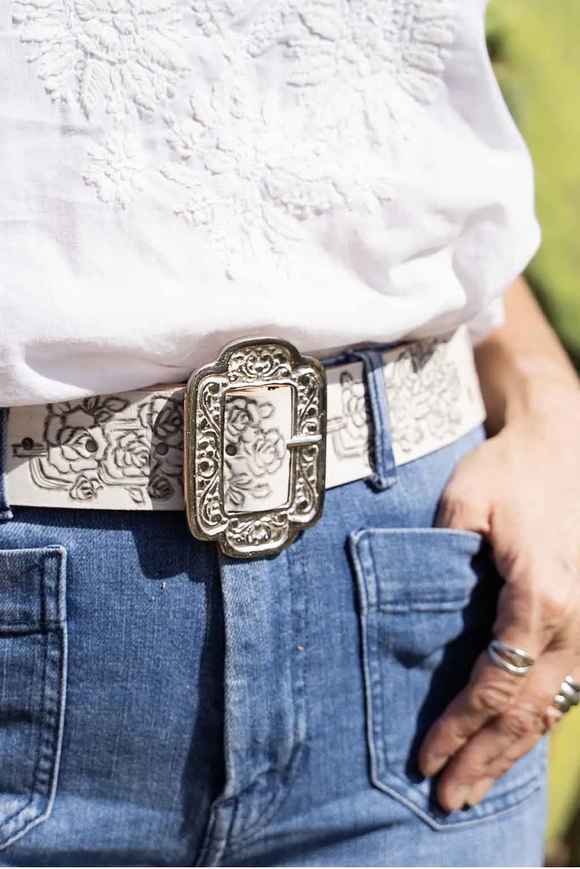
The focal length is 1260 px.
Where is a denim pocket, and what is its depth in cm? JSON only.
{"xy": [425, 656], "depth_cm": 52.3}
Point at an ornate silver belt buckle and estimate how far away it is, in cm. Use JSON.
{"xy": [255, 447], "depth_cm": 46.8}
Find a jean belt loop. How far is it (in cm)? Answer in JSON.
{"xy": [378, 420], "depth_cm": 50.2}
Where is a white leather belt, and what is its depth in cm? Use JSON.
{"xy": [242, 439], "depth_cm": 46.6}
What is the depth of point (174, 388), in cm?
46.4
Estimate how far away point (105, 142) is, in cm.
44.6
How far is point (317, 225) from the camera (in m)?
0.477
